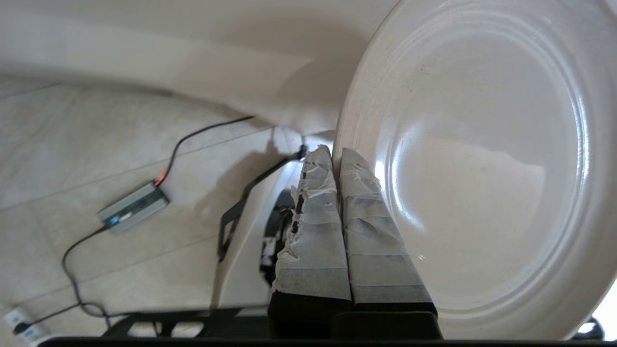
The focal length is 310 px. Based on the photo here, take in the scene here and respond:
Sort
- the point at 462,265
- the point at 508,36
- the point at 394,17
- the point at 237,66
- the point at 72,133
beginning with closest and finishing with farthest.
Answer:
the point at 394,17 → the point at 508,36 → the point at 462,265 → the point at 237,66 → the point at 72,133

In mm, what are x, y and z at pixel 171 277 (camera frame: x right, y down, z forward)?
(-552, 403, 1254)

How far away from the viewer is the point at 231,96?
639mm

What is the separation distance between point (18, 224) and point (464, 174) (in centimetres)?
144.3

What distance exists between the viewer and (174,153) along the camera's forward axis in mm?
1132

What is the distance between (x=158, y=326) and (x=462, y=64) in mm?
427

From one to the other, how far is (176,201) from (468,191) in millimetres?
1161

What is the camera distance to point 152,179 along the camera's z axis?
113.7 cm

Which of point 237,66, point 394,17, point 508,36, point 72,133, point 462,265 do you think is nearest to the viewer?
point 394,17

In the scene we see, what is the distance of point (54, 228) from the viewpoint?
43.95 inches

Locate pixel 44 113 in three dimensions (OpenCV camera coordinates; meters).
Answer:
(-0.868, -0.210, 1.019)

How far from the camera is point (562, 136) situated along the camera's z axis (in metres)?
0.185

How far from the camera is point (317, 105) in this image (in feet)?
2.324

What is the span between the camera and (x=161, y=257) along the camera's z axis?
1.223m

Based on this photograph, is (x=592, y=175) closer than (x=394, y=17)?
No

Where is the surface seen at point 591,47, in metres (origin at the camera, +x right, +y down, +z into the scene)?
(0.147, -0.068, 0.163)

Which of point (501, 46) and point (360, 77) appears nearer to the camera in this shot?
point (360, 77)

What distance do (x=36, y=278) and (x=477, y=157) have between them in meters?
1.522

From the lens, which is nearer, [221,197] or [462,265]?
[462,265]

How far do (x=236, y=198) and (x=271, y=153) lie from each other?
0.223m

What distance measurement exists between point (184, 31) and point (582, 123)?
57.5 cm

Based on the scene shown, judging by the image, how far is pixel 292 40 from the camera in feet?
1.879

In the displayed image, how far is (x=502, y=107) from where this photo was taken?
177 millimetres
